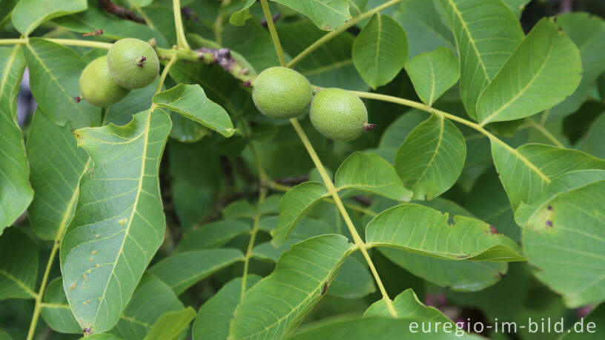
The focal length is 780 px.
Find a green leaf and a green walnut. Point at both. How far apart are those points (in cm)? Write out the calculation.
Green leaf: pixel (115, 218), depth ≈ 45.4 cm
Green walnut: pixel (339, 115), depth ≈ 49.7 cm
Offset across the image ≈ 14.8 cm
Depth offset = 49.7 - 45.4 = 4.3 cm
Distance = sqrt(offset across the image^2 + depth offset^2) = sqrt(14.8^2 + 4.3^2) = 15.4 cm
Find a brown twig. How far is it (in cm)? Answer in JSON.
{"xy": [110, 7], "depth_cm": 59.0}
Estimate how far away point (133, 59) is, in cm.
48.8
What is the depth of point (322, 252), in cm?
46.6
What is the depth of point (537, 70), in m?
0.506
